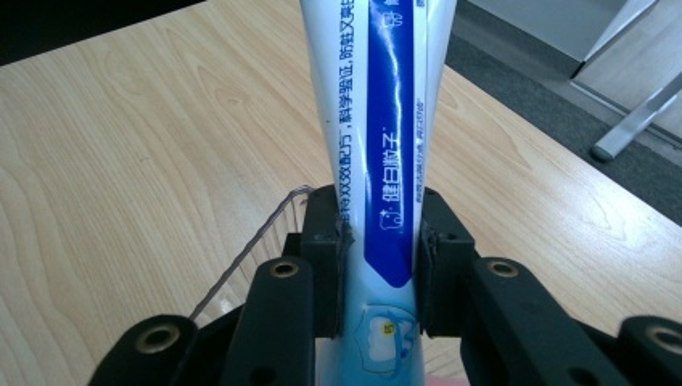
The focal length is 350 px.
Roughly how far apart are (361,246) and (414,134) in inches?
1.11

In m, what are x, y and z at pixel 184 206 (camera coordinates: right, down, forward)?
(-0.113, 0.010, 0.252)

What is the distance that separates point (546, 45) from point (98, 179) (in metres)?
1.673

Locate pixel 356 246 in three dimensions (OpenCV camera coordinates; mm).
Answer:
(4, 13, 81)

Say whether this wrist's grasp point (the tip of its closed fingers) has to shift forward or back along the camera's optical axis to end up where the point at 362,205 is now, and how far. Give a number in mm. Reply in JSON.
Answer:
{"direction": "back", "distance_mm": 32}

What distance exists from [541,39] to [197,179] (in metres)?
1.579

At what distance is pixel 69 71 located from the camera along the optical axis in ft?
1.063

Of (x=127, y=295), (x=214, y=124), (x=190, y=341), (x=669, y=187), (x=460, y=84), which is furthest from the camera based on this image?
(x=669, y=187)

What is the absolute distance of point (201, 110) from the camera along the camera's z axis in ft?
1.001

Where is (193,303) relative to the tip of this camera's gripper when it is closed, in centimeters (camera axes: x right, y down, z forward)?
(-10.0, 6.2, 10.4)

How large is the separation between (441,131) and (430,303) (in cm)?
25.3

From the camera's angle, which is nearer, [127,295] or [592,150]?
[127,295]

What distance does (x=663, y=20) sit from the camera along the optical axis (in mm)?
1549

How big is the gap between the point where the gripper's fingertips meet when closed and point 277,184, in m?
0.165

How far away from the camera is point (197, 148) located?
0.923 feet

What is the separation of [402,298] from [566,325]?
0.110 ft

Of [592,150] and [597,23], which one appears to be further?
[597,23]

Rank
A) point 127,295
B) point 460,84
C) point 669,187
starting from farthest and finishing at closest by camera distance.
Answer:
point 669,187
point 460,84
point 127,295

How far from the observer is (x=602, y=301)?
231mm

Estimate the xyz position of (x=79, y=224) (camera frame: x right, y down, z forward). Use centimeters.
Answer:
(-18.1, 2.2, 24.0)

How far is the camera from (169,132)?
29.0 cm

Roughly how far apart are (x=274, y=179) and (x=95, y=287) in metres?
0.134

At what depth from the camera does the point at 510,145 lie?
30.2 cm

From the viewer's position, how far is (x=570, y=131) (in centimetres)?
118.9

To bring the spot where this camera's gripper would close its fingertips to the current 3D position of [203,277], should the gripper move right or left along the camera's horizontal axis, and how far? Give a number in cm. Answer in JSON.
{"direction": "left", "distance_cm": 9.7}

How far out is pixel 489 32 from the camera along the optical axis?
1.476m
